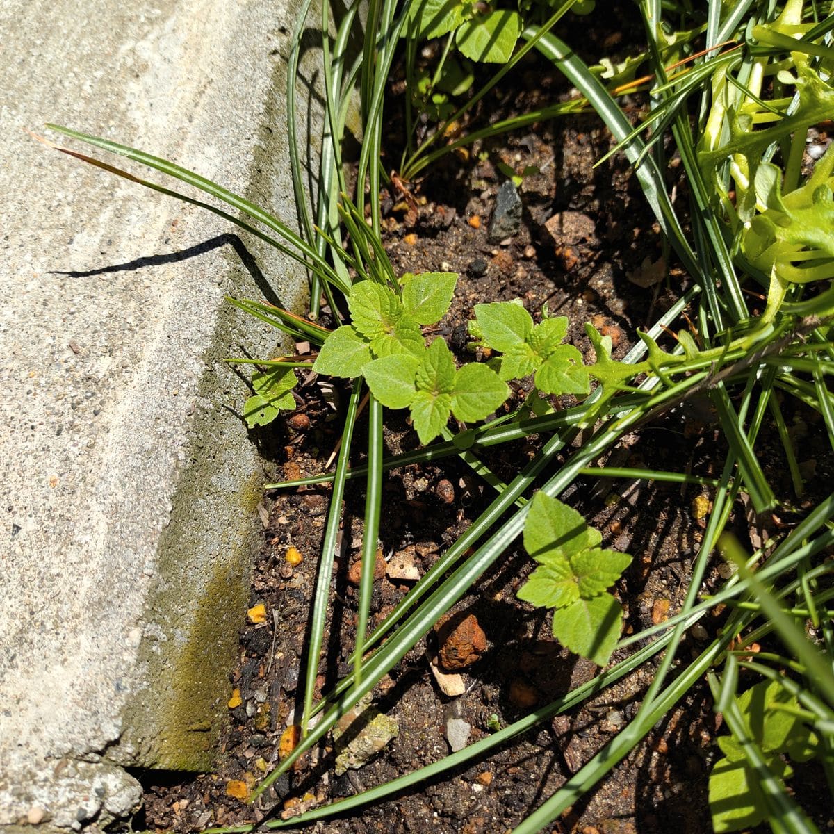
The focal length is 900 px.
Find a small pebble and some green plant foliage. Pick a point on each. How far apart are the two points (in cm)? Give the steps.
Small pebble: pixel (505, 213), depth: about 39.1 cm
Green plant foliage: pixel (573, 579), depth: about 28.8 cm
Difference in the image plane: about 14.1 cm
Depth difference = 39.1 - 28.8 = 10.3 cm
Straight-line distance = sqrt(difference in the image plane^2 + depth difference^2) = sqrt(14.1^2 + 10.3^2) = 17.5 cm
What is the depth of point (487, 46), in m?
0.370
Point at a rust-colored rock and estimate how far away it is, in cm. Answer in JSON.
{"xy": [459, 641], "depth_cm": 32.3}
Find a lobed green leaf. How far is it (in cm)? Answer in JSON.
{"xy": [589, 627], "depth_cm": 27.8}
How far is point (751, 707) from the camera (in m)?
0.293
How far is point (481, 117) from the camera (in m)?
0.411
